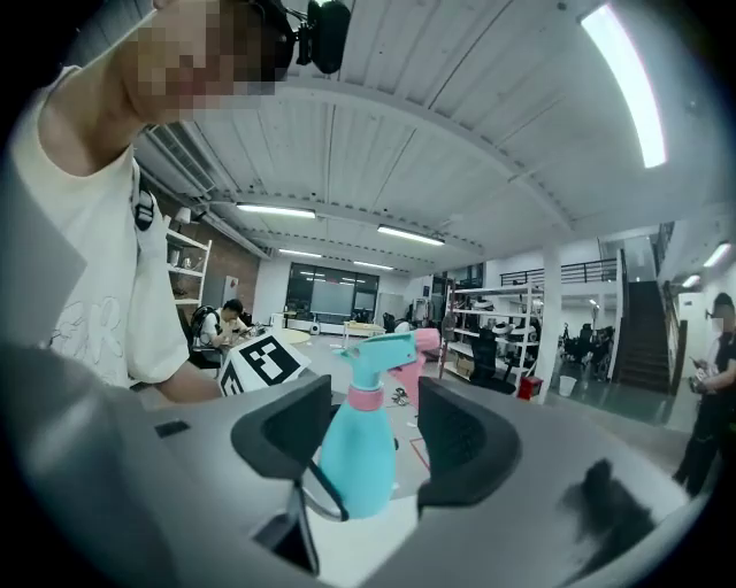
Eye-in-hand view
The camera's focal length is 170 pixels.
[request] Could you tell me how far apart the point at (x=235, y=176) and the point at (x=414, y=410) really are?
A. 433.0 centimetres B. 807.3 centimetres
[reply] A
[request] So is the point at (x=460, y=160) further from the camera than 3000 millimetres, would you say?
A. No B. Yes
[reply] A
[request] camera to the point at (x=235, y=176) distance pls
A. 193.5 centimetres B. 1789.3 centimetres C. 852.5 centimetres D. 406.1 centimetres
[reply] A
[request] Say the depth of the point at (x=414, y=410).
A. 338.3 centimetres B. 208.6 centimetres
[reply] B
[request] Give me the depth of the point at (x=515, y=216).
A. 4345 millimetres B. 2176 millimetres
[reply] B
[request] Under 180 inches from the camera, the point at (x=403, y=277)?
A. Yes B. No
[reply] B
